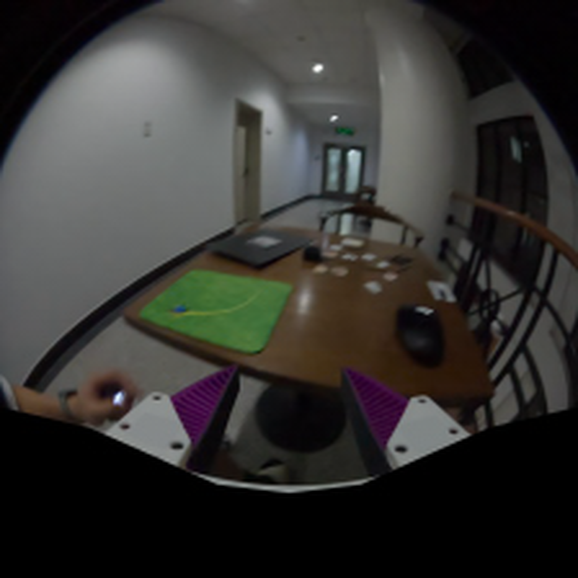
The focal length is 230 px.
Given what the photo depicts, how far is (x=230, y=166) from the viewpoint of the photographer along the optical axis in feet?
8.546

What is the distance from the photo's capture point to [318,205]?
5935 mm

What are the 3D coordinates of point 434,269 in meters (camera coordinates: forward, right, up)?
(0.617, 0.467, 0.060)

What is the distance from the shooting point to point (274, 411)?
3.016 ft

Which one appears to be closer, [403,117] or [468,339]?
[468,339]

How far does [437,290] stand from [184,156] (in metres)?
2.337

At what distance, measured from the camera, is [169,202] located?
182.7 centimetres

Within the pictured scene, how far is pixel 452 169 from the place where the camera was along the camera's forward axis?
1.092 m

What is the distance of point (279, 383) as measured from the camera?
0.926 ft

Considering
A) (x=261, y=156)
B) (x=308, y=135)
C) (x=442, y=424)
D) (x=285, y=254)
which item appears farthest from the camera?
(x=308, y=135)

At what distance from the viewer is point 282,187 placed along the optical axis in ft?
14.961

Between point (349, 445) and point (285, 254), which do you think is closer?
point (285, 254)

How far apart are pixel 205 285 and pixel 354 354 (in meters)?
0.332

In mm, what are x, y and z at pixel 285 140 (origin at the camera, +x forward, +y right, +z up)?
(3965, -89, 3061)

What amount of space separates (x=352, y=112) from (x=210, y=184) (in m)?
3.934

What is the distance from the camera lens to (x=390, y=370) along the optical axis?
0.921ft

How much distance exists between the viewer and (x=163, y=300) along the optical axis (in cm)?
40.1

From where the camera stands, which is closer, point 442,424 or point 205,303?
point 442,424

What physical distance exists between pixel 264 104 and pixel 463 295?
3.807m

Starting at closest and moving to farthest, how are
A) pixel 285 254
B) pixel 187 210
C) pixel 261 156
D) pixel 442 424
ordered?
pixel 442 424 < pixel 285 254 < pixel 187 210 < pixel 261 156

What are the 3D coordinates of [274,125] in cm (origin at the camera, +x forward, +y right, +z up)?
(335.7, -26.9, 300.5)

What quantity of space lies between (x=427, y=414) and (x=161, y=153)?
2.252 m

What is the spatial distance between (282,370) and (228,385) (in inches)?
6.56
